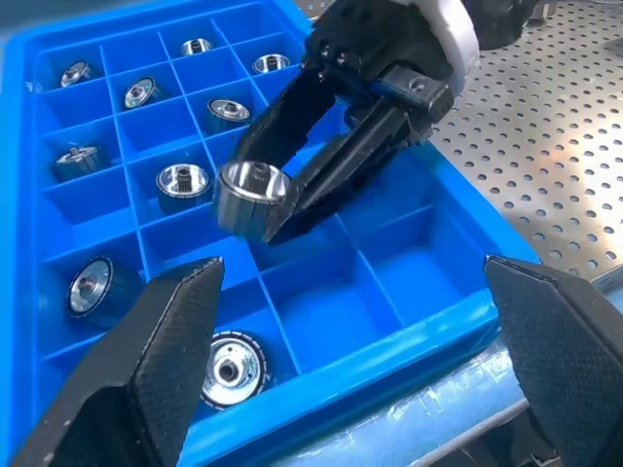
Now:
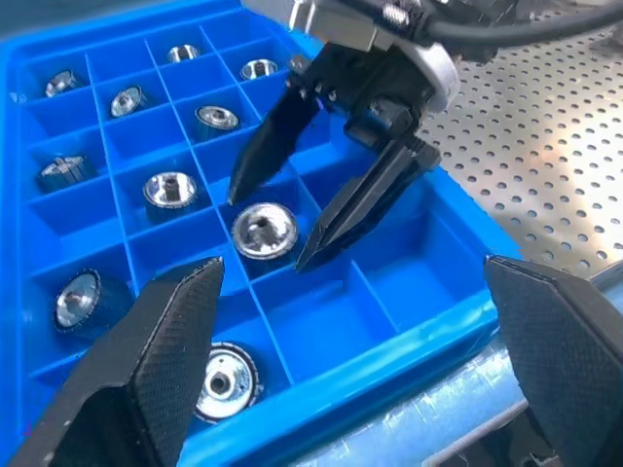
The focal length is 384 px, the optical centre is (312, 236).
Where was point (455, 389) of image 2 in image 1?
[459, 384]
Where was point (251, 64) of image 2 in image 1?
[263, 58]
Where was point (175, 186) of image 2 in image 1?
[187, 177]
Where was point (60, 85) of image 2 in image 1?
[75, 75]
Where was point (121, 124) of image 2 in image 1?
[134, 115]
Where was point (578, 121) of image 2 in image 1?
[591, 121]
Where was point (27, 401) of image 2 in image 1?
[42, 382]
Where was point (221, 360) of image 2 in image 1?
[230, 348]
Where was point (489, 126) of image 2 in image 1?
[500, 125]
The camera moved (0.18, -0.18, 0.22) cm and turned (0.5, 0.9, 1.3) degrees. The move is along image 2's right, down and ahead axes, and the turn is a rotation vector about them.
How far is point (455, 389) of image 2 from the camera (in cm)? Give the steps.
In image 1: (459, 384)
Lens distortion: small
Without the rotation = (459, 384) rotated by (-0.5, -0.9, -1.3) degrees = (456, 384)
Disparity in y = 384 − 389 = -5 px, too small to triangulate
Estimated depth ≈ 18.6 cm
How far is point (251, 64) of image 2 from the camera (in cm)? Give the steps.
In image 1: (263, 58)
Lens distortion: small
Without the rotation = (263, 58) rotated by (-0.5, -0.9, -1.3) degrees = (253, 63)
Disparity in x = 253 − 251 = 2 px, too small to triangulate
Estimated depth ≈ 31.4 cm
